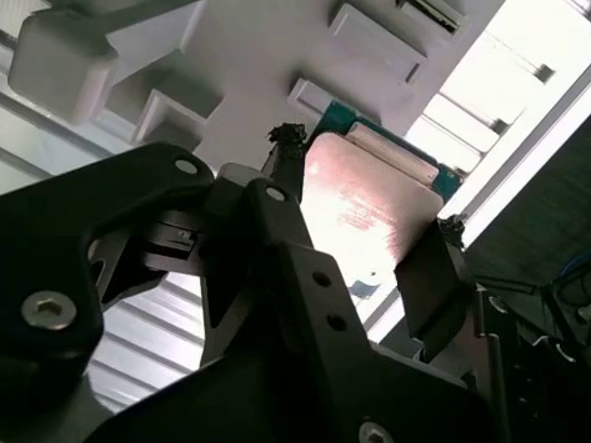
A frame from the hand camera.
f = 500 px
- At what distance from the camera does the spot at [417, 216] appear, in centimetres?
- That's 14.6cm.
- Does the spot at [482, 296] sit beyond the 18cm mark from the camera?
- no
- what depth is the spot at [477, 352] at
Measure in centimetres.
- 9.7cm from the camera.
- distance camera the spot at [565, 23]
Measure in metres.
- It's about 0.276m away.
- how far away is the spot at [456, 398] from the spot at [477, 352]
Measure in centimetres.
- The distance is about 1.8cm.
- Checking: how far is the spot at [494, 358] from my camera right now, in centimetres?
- Roughly 9.0cm.
